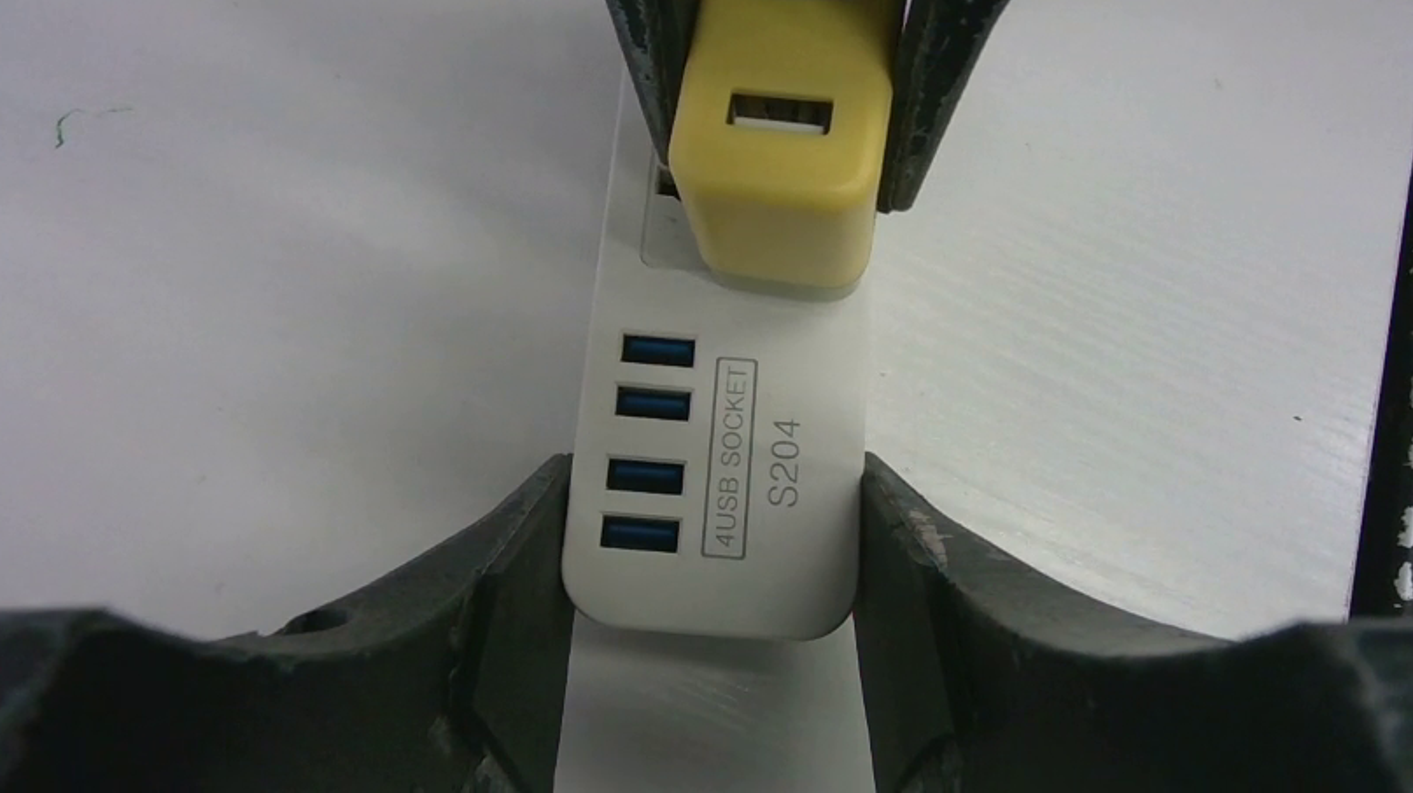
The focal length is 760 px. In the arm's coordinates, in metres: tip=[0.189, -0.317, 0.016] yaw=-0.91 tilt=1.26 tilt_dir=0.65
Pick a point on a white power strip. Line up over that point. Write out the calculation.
White power strip: at (718, 459)
Spot straight below the gripper: (718, 470)
Offset right in the image: about 0.000 m
Offset up in the image: about -0.004 m
Image right, in the arm's axes = (cos(yaw), sin(yaw)) = (cos(-0.91), sin(-0.91)) = (0.614, -0.790)
Image up, in the arm's axes = (-sin(yaw), cos(yaw)) = (0.790, 0.614)
Move = offset right * image right + offset up * image up = 0.000 * (0.614, -0.790) + (-0.004) * (0.790, 0.614) = (-0.003, -0.002) m
Target = tip + move = (0.189, -0.317) + (-0.003, -0.002) = (0.186, -0.319) m
Length of the move = sqrt((-0.003)^2 + (-0.002)^2) = 0.004 m
Already lined up (within 0.02 m)? 0.004 < 0.02, so yes
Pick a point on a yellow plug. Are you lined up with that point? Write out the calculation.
Yellow plug: at (785, 88)
Spot straight below the gripper: (718, 470)
Offset right in the image: about 0.007 m
Offset up in the image: about 0.029 m
Image right, in the arm's axes = (cos(yaw), sin(yaw)) = (cos(-0.91), sin(-0.91)) = (0.614, -0.790)
Image up, in the arm's axes = (-sin(yaw), cos(yaw)) = (0.790, 0.614)
Move = offset right * image right + offset up * image up = 0.007 * (0.614, -0.790) + 0.029 * (0.790, 0.614) = (0.027, 0.012) m
Target = tip + move = (0.189, -0.317) + (0.027, 0.012) = (0.216, -0.305) m
Length of the move = sqrt(0.027^2 + 0.012^2) = 0.030 m
Lined up (within 0.02 m)? 0.030 >= 0.02, so no
